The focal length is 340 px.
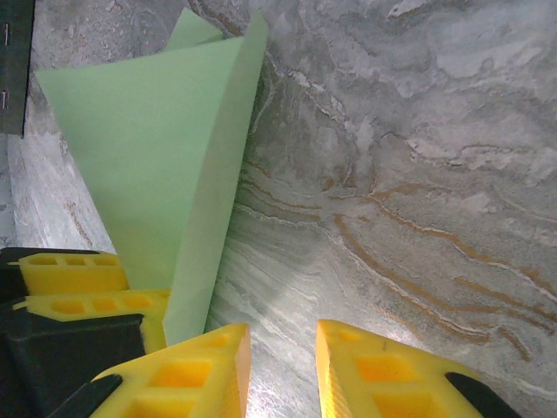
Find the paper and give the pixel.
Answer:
[149,148]

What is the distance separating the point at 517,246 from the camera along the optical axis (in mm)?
78

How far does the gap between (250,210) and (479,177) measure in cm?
8.6

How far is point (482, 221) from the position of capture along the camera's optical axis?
0.082 meters

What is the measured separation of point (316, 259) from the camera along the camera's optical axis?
120mm

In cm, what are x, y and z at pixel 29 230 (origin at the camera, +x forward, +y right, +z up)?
(47.8, -35.6, -3.0)

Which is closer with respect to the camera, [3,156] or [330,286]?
[330,286]

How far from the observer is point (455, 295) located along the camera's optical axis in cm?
8.8

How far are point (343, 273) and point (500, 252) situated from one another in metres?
0.046

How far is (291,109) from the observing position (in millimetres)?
120

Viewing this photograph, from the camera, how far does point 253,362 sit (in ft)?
0.494

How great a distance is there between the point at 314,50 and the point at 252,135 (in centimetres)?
4.0

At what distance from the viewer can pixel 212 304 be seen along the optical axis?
0.169 m

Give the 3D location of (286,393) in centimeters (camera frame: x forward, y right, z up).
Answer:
(13.8, 0.3, -7.5)

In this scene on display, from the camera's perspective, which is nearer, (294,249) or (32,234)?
(294,249)

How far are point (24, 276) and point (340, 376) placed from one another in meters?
0.134

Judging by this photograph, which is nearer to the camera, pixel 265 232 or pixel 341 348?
pixel 341 348

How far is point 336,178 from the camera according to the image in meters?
0.110
